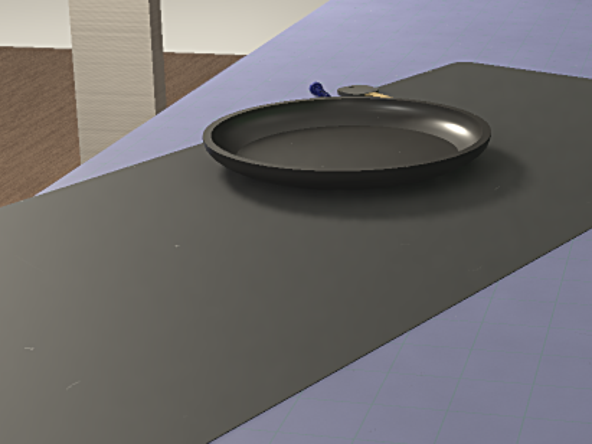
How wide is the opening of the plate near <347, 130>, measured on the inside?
~6.2 inches
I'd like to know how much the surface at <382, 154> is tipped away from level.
~0°
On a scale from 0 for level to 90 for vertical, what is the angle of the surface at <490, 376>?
~0°
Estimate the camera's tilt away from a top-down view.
~71°
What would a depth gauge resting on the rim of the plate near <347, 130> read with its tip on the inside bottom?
~0.6 inches
